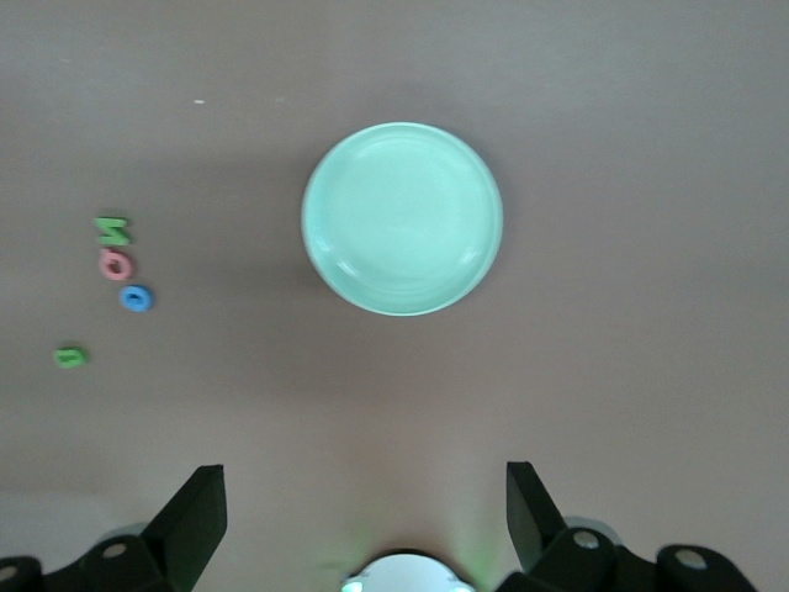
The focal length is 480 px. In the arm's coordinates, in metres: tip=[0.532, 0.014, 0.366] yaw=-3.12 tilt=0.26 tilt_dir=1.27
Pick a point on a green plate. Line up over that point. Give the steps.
Green plate: at (402, 218)
Going straight down, the gripper lands at: (411, 232)
Gap right in the picture ≈ -0.009 m
Gap up in the picture ≈ 0.014 m
Picture right, in the arm's axes = (cos(yaw), sin(yaw)) = (cos(-3.12), sin(-3.12)) = (-1.000, -0.022)
Picture up, in the arm's axes = (-sin(yaw), cos(yaw)) = (0.022, -1.000)
Move = gap right × picture right + gap up × picture up = -0.009 × (-1.000, -0.022) + 0.014 × (0.022, -1.000) = (0.009, -0.014) m
Target = tip + move = (0.532, 0.014) + (0.009, -0.014) = (0.541, 0.000) m
Distance to move = √(0.009² + (-0.014)²) = 0.017 m
Lined up before moving (within 0.02 m)? 0.017 < 0.02, so yes
